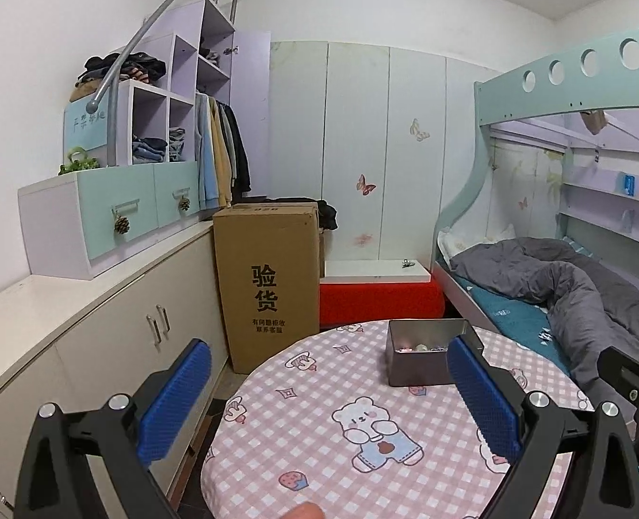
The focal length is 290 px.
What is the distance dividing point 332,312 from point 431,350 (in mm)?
1218

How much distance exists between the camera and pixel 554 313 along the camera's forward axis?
970mm

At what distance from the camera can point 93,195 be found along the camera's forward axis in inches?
23.96

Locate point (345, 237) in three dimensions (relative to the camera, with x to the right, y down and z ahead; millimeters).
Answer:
(170, -148, 1926)

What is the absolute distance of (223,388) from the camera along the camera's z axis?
1299 mm

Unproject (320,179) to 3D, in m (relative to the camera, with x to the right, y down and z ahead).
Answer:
(0.003, -0.505, 1.815)

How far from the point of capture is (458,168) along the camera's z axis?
5.752 feet

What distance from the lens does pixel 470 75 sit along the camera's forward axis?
1.536m

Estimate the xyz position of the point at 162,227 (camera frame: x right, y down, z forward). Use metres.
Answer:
(-0.589, -0.118, 0.988)

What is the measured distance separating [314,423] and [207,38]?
6.840ft

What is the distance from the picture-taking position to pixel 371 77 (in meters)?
1.596

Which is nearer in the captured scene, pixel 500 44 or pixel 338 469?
pixel 338 469

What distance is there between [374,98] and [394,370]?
1.726 metres

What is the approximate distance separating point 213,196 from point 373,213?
1.022m

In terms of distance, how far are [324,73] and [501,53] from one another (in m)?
1.353

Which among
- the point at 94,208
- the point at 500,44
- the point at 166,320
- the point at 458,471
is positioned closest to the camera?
the point at 458,471

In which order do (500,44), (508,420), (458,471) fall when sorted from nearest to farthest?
(508,420), (458,471), (500,44)

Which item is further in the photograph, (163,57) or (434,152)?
(434,152)

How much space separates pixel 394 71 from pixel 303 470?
6.583 feet

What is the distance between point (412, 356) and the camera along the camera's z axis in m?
0.388

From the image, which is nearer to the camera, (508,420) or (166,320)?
(508,420)

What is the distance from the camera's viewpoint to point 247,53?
1.474 metres

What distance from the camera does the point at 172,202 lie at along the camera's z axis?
1.043 metres
